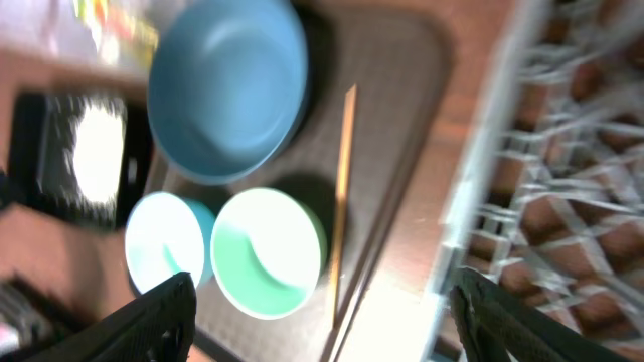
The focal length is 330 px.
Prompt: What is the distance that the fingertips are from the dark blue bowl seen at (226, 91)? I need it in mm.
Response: 325 mm

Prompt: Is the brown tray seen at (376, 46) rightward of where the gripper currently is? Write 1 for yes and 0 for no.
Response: 1

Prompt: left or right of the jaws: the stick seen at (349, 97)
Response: Right

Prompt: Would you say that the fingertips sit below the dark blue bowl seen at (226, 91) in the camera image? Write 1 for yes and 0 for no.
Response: 1

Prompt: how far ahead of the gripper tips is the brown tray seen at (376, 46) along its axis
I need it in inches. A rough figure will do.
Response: 10 in

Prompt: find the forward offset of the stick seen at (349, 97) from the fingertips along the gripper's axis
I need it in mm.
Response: 250 mm

